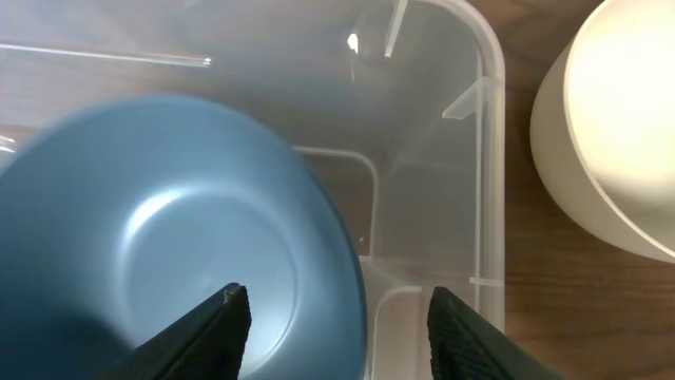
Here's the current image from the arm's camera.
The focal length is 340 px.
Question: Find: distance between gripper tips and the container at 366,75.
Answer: Looks like 18.5 cm.

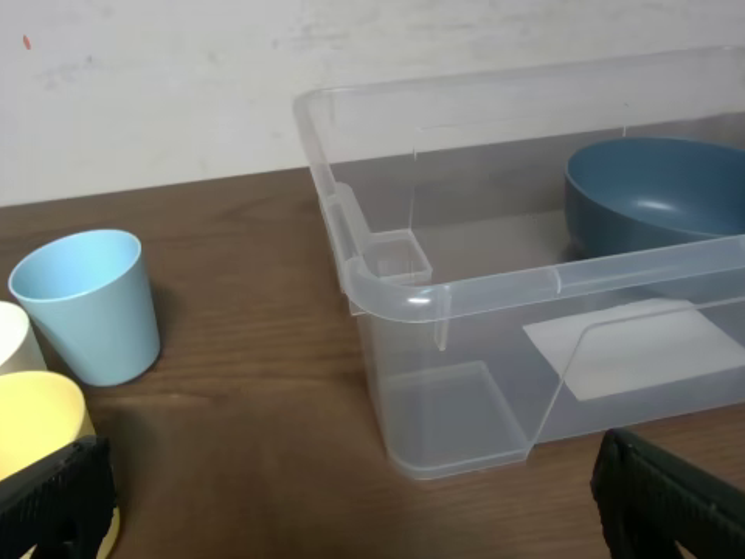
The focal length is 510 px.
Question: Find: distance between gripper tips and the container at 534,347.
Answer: Looks like 14.0 cm.

